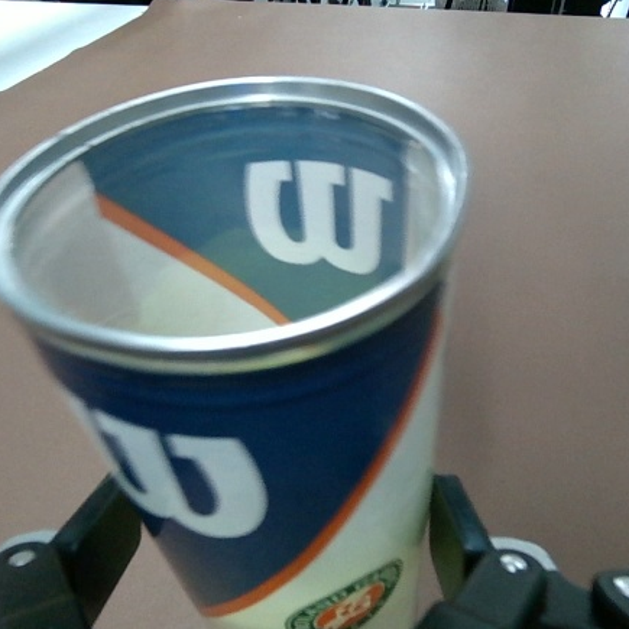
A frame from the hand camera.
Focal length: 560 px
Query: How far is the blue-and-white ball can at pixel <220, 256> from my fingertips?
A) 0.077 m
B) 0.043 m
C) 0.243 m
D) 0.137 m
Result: A)
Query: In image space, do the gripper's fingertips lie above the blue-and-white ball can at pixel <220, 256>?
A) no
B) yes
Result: A)
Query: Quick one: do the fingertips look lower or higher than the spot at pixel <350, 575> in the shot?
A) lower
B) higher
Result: B)
